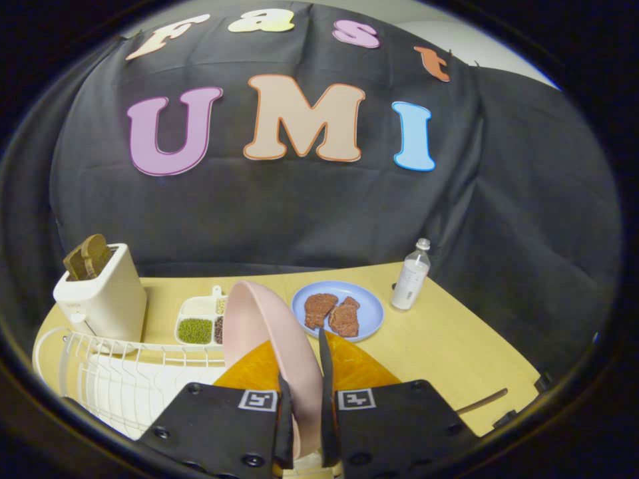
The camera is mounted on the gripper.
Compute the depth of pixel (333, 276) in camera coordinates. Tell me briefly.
Approximately 58.6 cm.
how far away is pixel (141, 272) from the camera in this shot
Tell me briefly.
About 54.3 cm from the camera.
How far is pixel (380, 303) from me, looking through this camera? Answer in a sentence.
That's 43.6 cm.
